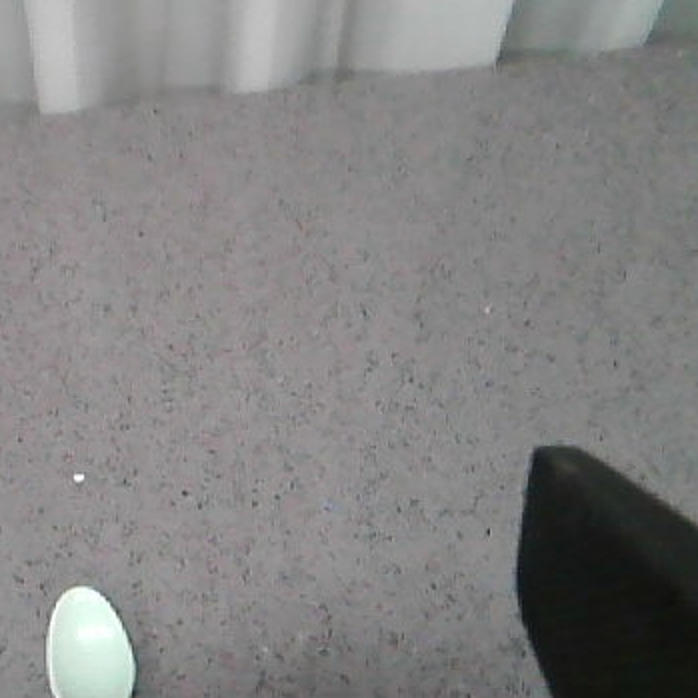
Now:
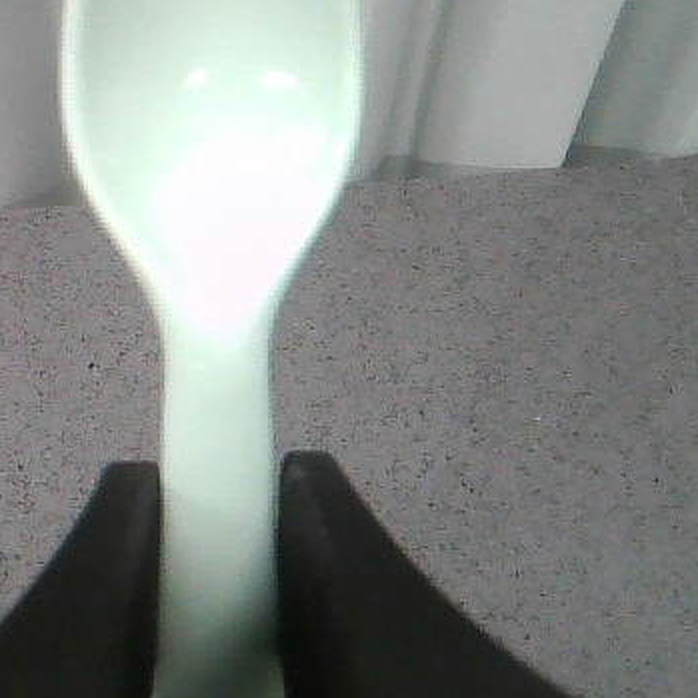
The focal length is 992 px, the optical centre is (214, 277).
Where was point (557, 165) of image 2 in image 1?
[491, 62]
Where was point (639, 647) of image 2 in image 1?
hidden
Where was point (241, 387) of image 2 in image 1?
moved
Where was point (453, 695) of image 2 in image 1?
on the gripper
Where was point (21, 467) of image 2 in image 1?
out of view
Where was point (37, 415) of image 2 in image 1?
out of view
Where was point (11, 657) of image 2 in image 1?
on the gripper
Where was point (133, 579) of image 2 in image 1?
on the gripper
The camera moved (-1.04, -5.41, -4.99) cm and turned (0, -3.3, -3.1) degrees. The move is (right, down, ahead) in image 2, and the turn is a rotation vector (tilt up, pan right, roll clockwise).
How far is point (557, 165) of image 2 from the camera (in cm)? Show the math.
In image 1: (491, 62)
Lens distortion: small
Corrected for the turn = (491, 62) rotated by (0, 3.3, 3.1) degrees = (565, 75)
Parallax in y = 75 - 165 = -90 px
Pixels from centre = 75 - 277 = -202 px
Depth = (focal length * move down - pixels from centre * move ahead) / parallax = (992 * (-5.41) - (-202) * (-4.99)) / (-90) = (-5366.72 - 1007.98) / (-90) = -6374.7 / (-90) = 70.8 cm
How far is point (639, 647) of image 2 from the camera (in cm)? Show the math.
In image 1: hidden, so can't triangulate
Depth ≈ 48.2 cm
